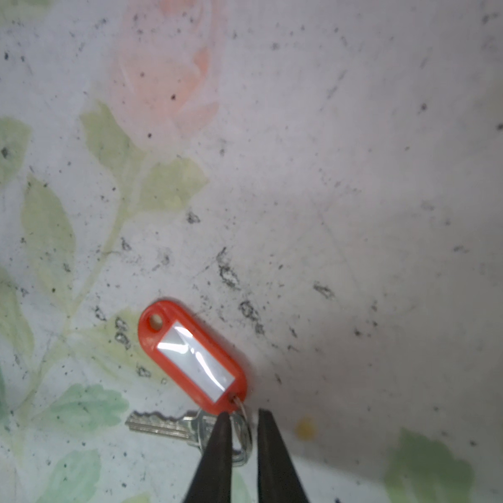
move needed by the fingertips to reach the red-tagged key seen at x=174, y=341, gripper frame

Left: 24 mm, up: 16 mm and forward: 21 mm

